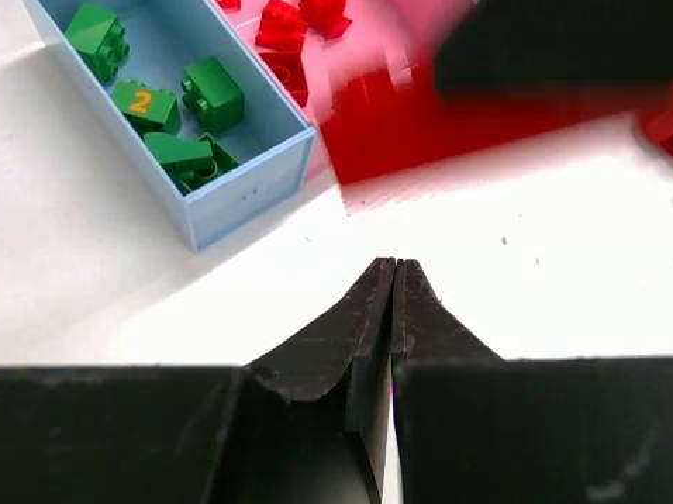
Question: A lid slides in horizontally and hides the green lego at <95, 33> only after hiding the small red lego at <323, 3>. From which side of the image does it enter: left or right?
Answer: right

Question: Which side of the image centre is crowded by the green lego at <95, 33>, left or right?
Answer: left

